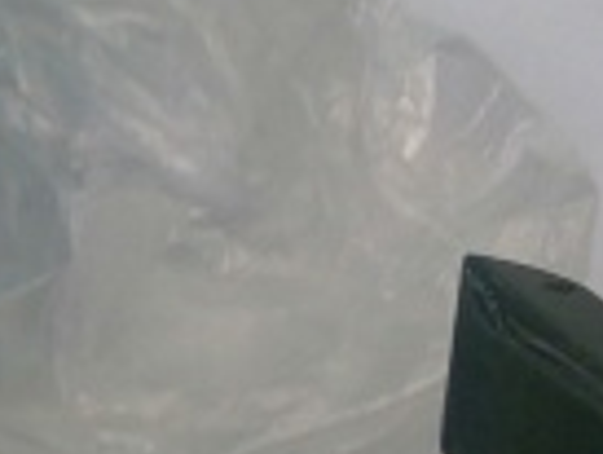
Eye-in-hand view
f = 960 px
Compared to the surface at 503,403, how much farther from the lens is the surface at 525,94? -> 20.7 cm.
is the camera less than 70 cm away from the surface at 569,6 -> Yes.
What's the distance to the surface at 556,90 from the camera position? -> 30.7 cm.
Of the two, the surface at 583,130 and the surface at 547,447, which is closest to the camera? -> The surface at 547,447.
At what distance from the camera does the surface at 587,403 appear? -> 8.2 cm.
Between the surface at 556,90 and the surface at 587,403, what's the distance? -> 23.7 cm.
